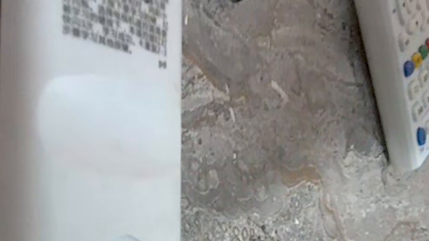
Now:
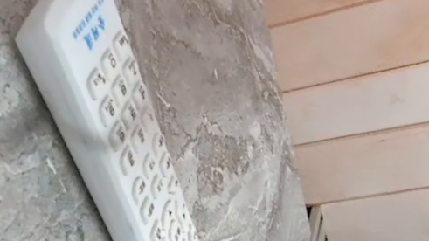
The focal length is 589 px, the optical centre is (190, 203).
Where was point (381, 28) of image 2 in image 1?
out of view
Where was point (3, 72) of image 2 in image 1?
out of view
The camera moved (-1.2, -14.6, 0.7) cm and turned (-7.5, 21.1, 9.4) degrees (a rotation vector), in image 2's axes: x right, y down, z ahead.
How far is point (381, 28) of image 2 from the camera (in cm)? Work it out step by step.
In image 1: out of view, so can't triangulate
Depth ≈ 62.9 cm
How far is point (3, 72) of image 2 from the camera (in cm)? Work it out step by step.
In image 1: out of view, so can't triangulate
Depth ≈ 19.8 cm
